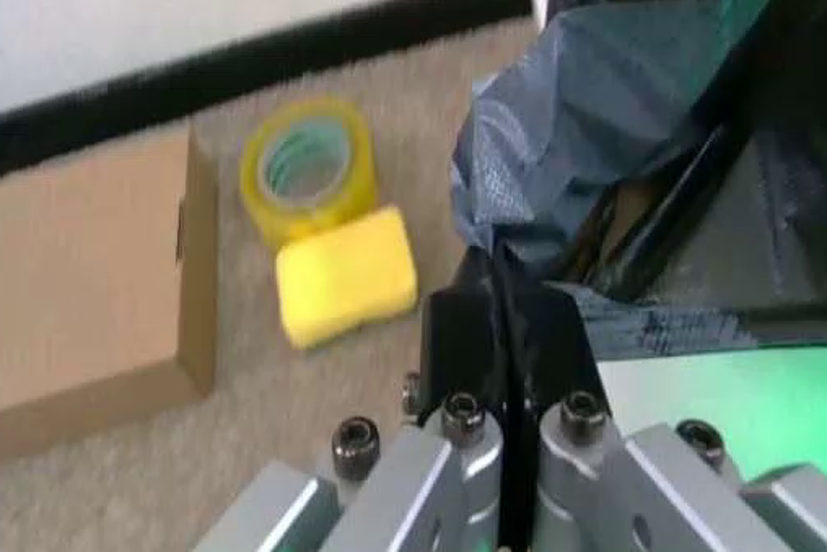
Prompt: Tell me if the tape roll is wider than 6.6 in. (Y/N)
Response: N

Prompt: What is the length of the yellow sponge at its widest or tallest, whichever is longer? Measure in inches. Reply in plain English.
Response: Maybe 4.3 in.

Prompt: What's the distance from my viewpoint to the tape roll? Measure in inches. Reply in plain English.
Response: I'd say 20.1 in.

